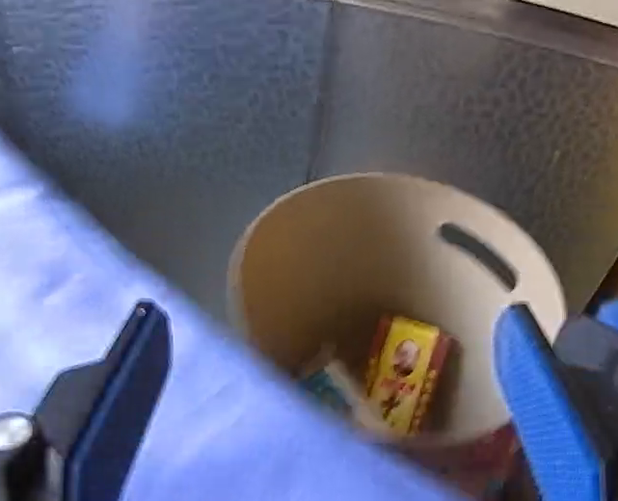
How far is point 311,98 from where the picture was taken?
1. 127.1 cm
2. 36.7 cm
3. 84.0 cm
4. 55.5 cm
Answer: 4.
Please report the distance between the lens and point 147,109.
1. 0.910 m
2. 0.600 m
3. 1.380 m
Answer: 2.
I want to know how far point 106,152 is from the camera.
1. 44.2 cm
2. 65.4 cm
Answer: 2.
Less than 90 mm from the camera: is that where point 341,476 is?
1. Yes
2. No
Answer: 2.
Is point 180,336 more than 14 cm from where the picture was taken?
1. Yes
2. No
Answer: 1.
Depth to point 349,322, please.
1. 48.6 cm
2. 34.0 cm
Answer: 1.
